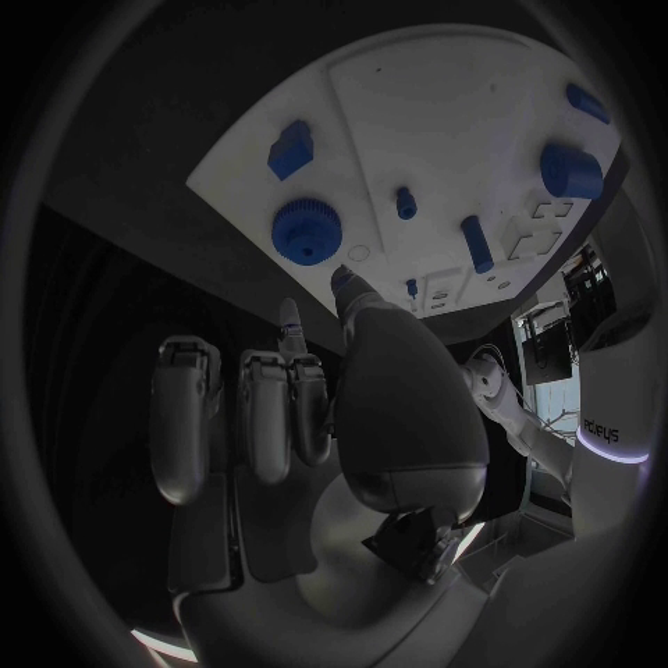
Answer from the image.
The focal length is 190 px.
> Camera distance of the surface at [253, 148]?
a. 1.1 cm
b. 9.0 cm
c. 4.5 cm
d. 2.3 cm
b
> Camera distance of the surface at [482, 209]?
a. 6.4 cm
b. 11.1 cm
b
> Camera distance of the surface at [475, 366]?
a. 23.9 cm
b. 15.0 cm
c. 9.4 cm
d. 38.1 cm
d
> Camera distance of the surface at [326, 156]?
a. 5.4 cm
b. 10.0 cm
b
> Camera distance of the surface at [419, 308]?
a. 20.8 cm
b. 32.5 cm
b
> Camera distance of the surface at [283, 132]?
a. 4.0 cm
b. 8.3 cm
b
